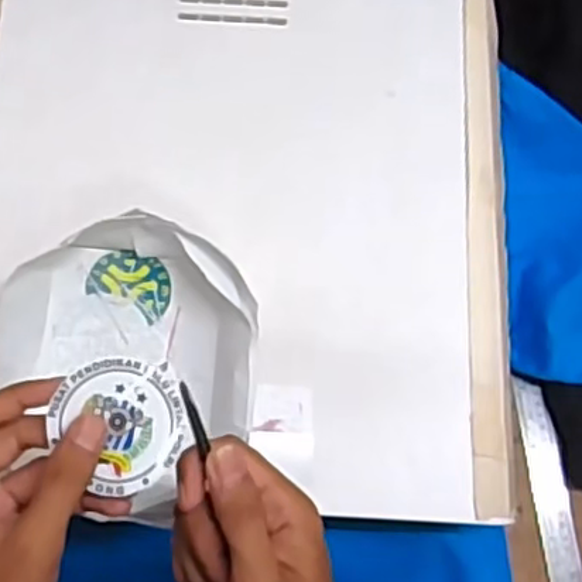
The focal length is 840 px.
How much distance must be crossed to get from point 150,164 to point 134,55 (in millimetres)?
87

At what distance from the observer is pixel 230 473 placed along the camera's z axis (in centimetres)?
38.8

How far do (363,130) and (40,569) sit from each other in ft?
1.302

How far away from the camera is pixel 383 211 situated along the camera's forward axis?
0.617 metres

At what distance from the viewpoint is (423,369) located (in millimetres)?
590

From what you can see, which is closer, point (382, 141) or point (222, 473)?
point (222, 473)

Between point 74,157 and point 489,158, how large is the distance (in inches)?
11.89

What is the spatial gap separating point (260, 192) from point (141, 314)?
0.123 meters

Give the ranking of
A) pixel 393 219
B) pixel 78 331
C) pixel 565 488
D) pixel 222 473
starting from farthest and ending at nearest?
1. pixel 565 488
2. pixel 393 219
3. pixel 78 331
4. pixel 222 473

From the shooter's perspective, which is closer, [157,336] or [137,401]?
[137,401]

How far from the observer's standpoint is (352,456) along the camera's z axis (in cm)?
56.5

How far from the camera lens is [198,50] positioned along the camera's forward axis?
2.060 feet

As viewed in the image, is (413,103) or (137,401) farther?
(413,103)

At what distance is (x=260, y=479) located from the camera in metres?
0.409

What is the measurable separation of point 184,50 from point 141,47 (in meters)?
0.032

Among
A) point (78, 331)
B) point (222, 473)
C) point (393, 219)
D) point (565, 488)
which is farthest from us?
point (565, 488)

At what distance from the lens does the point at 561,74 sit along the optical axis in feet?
2.540

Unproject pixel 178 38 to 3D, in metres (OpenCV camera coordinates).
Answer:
(-0.085, -0.190, 0.628)

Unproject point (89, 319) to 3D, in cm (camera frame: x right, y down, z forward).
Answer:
(-13.8, 2.0, 56.3)

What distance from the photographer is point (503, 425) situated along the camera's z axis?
593mm

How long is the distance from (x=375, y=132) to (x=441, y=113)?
5.1 cm

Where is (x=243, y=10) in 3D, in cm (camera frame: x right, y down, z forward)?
(-3.7, -21.4, 64.3)

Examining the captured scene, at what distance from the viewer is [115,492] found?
0.387 metres
